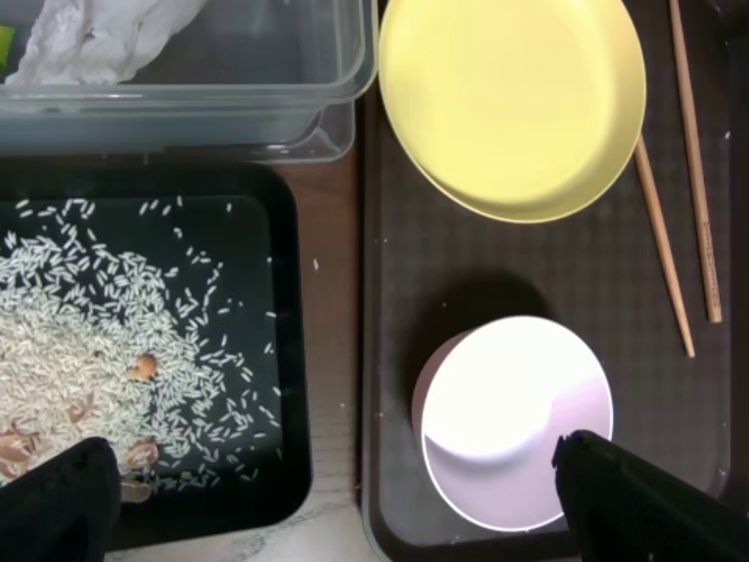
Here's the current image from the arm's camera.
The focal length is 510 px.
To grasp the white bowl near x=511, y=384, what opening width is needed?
The span of the white bowl near x=511, y=384 from edge to edge is 114 millimeters.
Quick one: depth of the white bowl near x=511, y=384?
From the lens, the white bowl near x=511, y=384 is about 324 millimeters away.
